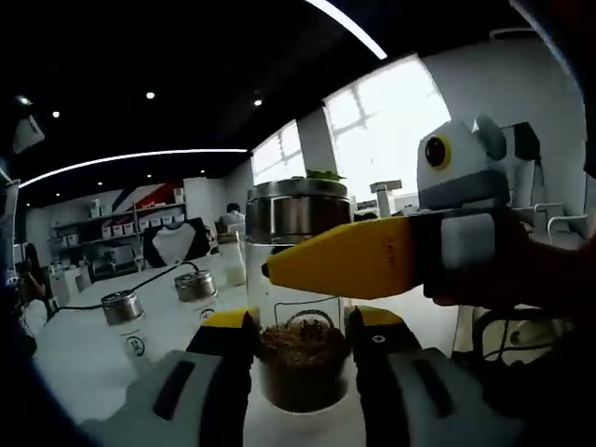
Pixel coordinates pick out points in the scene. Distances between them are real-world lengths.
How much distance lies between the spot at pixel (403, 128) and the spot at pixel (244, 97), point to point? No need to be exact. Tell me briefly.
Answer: Straight line: 2.4 metres.
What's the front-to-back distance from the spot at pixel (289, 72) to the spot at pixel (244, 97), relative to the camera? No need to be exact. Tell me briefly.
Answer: by 0.4 metres
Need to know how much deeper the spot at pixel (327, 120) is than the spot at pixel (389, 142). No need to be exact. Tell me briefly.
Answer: 0.6 metres.
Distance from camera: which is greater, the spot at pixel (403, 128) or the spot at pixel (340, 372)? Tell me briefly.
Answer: The spot at pixel (403, 128) is further.
